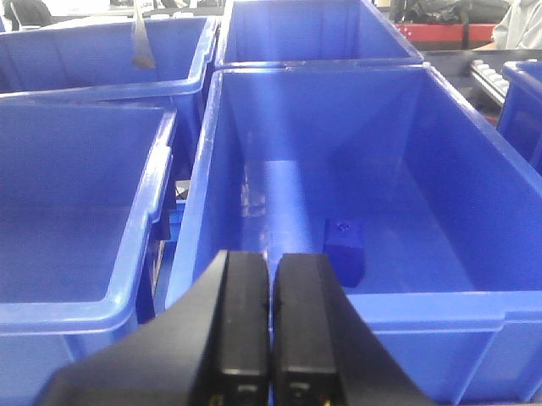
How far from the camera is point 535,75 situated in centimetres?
67.0

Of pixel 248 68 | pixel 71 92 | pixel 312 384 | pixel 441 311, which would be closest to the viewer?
pixel 312 384

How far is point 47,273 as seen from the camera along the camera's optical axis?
1.742ft

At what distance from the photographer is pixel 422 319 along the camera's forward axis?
289 millimetres

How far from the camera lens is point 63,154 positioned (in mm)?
586

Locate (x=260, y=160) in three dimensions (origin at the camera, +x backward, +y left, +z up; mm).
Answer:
(-744, 1, 46)

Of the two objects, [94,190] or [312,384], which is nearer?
[312,384]

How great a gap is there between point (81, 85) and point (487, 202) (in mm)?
784

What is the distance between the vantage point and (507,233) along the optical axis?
445 millimetres

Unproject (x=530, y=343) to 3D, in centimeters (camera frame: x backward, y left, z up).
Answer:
(-33.3, -21.4, -12.5)

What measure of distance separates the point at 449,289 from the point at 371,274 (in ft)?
0.295

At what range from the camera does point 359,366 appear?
73 millimetres

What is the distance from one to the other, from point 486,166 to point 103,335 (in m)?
0.433

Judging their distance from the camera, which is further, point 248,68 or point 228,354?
point 248,68

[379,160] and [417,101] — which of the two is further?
[379,160]

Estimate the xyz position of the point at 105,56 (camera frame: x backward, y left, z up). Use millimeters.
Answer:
(-854, 315, 264)

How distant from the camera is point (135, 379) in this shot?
0.062 metres

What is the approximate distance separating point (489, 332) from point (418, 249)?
0.257 m

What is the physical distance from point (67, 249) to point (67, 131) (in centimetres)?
15.9

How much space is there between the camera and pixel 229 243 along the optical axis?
1.804 ft

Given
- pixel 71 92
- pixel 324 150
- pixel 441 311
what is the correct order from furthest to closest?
pixel 324 150 → pixel 71 92 → pixel 441 311

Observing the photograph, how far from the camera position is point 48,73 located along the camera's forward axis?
86.9 cm

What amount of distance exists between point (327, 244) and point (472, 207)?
7.57 inches
